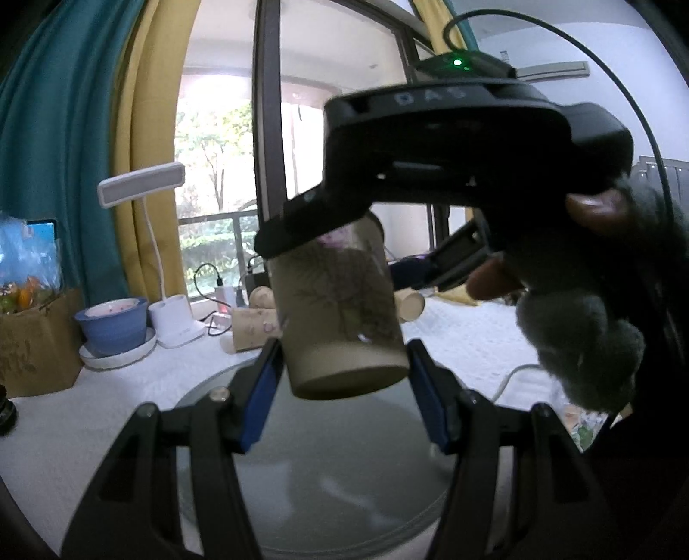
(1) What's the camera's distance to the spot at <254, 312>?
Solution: Approx. 397 mm
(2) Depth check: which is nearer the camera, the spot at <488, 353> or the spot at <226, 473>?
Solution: The spot at <226, 473>
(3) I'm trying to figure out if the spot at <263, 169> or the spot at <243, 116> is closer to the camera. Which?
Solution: The spot at <263, 169>
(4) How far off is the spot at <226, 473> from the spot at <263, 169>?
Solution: Approx. 734 mm
